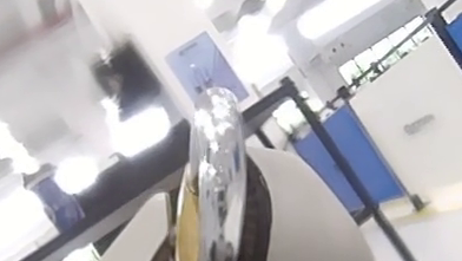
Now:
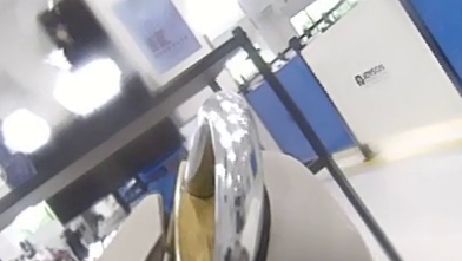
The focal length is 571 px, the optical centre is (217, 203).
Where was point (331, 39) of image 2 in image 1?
[380, 88]
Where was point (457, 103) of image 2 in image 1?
out of view
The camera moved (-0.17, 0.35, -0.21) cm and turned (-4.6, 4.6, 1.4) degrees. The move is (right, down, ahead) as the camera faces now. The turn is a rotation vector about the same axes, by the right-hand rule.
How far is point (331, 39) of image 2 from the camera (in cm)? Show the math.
In image 1: (380, 88)
Lens distortion: small
Corrected for the turn = (380, 88) rotated by (4.6, -4.6, -1.4) degrees = (331, 39)
Parallax in x = 331 − 331 = 0 px, too small to triangulate
Estimated depth ≈ 386.0 cm
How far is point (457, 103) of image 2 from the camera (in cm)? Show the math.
In image 1: out of view, so can't triangulate
Estimated depth ≈ 330.4 cm
